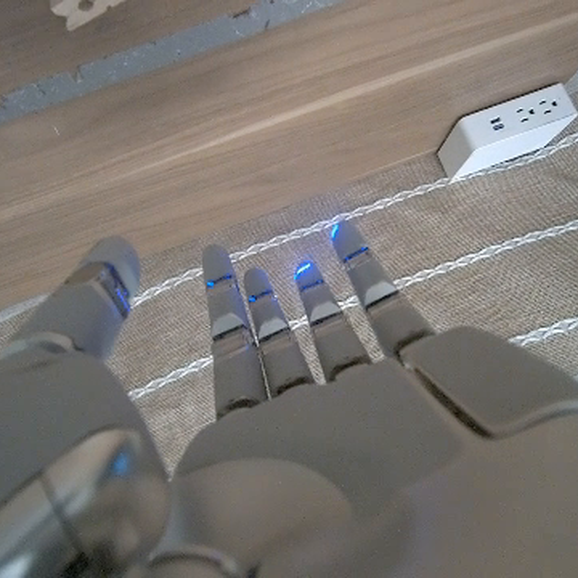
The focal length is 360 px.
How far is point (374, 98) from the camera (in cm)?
37.1
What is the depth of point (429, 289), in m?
0.47
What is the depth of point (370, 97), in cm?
36.6
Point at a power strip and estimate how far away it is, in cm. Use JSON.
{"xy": [506, 130], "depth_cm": 45.6}
